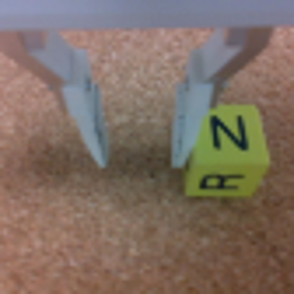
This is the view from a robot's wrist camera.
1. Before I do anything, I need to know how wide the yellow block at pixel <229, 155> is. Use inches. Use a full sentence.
From the image, the width of the yellow block at pixel <229, 155> is estimated at 1.2 inches.
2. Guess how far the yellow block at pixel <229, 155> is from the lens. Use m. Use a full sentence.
Seen from the camera, the yellow block at pixel <229, 155> lies at a depth of 0.164 meters.
